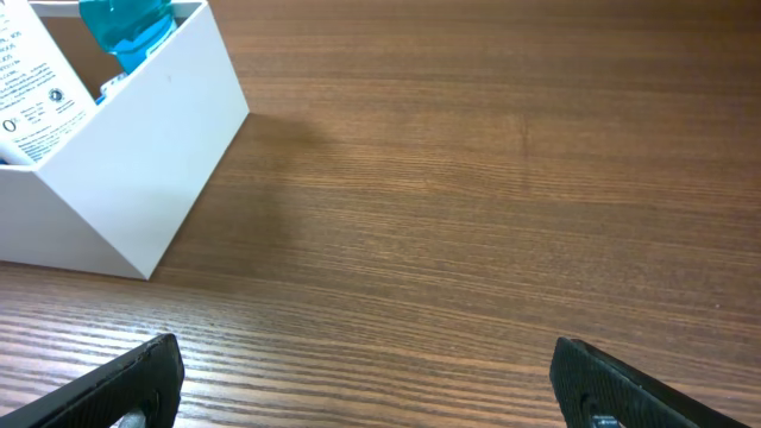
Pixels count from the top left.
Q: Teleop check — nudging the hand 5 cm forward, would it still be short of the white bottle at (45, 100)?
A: Yep
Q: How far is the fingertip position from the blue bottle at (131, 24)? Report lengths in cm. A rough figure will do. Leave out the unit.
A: 27
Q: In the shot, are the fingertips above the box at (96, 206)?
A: Nope
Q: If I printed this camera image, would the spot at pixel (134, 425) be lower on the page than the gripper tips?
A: Yep
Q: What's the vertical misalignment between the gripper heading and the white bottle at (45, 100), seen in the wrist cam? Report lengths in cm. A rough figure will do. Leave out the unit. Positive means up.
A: 4
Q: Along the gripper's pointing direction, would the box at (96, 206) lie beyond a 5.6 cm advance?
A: Yep
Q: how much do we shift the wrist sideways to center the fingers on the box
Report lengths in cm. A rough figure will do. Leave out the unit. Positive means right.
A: -16
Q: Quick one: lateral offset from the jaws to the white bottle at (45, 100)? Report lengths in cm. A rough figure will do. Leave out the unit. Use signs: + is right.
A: -17
